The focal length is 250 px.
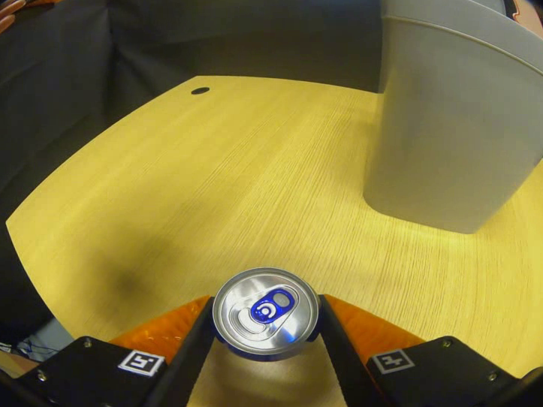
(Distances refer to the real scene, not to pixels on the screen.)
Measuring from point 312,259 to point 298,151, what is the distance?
20.5 cm

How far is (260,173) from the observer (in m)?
0.343

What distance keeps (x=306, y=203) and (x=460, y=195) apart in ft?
0.627

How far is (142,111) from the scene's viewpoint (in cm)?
54.1

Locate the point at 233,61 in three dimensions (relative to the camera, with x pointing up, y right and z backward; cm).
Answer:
(46.6, -10.9, -57.7)

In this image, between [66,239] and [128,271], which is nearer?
[128,271]

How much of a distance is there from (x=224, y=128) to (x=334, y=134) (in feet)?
0.678

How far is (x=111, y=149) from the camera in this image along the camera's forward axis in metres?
0.427

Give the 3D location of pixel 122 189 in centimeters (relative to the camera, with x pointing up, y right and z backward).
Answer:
(2.5, -24.6, -34.0)

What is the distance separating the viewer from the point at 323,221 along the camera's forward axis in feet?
0.931

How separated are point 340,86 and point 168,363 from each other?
0.664 metres

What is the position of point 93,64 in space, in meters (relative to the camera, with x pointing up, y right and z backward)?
(0.594, -0.670, -0.558)

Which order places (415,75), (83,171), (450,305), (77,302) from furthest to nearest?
(83,171) > (77,302) > (450,305) > (415,75)

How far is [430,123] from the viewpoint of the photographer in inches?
6.42

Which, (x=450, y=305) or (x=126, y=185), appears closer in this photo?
(x=450, y=305)

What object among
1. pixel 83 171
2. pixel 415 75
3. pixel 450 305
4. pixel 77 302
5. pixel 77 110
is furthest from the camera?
pixel 77 110

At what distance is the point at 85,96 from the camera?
2.140 feet

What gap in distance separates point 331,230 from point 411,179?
4.46 inches

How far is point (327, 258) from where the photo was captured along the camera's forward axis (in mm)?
250

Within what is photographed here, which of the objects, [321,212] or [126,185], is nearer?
[321,212]

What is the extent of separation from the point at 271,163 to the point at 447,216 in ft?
0.866

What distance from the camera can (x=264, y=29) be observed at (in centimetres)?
45.0

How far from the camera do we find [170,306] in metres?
0.219
